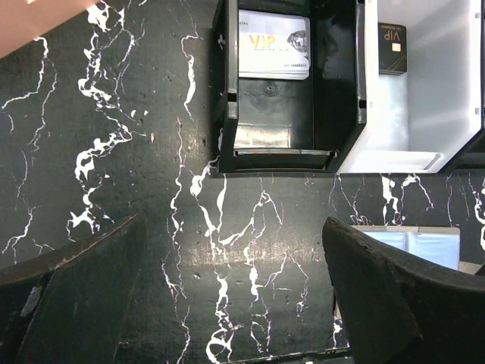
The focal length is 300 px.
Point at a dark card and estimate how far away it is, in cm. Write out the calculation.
Position in the image: (392, 42)
Endpoints: (392, 24), (393, 74)
Span in pixels = √((393 - 392)² + (74 - 24)²) = 50 px
Real span ≈ 5.5 cm
Depth = focal length · real span / span in pixels = 300 · 5.5 / 50 = 33.0 cm
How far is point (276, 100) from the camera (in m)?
0.311
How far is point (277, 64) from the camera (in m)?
0.303
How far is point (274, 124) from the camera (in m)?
0.312
